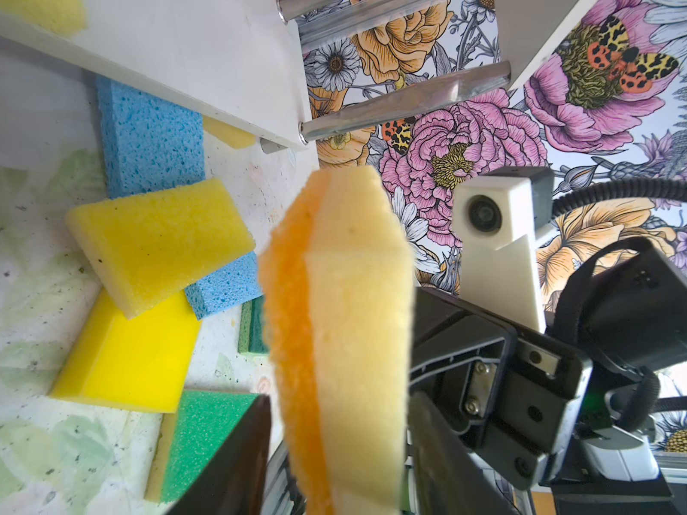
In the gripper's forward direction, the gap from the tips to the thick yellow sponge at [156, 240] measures 11.8 centimeters.
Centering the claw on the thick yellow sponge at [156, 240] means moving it 12.9 centimeters left and 0.3 centimeters up.
